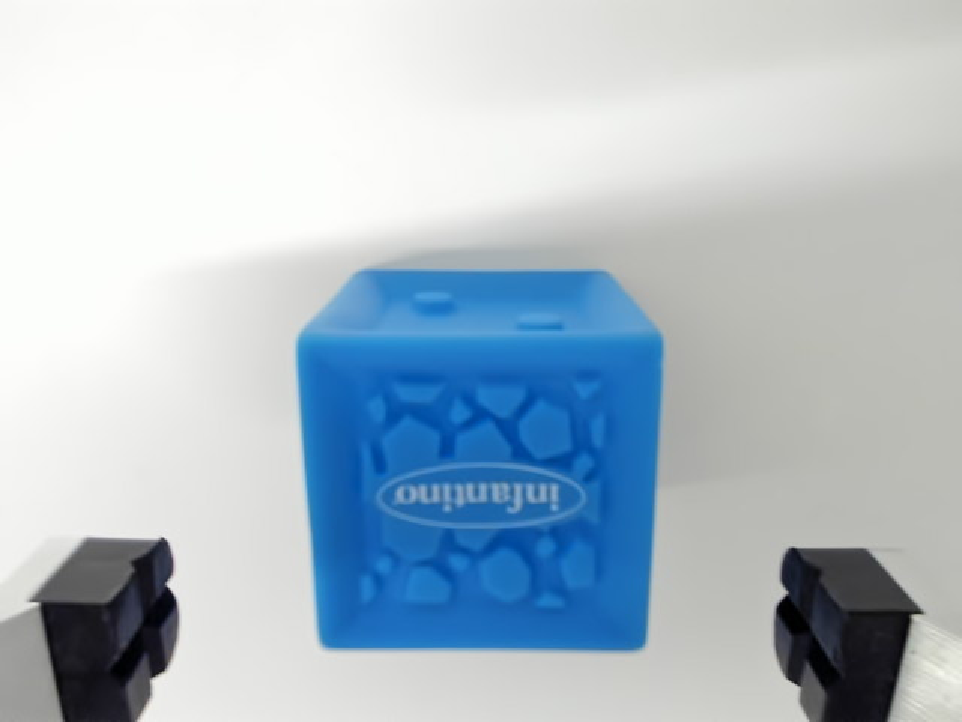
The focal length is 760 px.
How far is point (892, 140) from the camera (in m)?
0.149
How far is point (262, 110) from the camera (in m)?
0.148
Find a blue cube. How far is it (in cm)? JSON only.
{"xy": [478, 405], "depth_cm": 11.4}
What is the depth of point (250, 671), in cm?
18.4
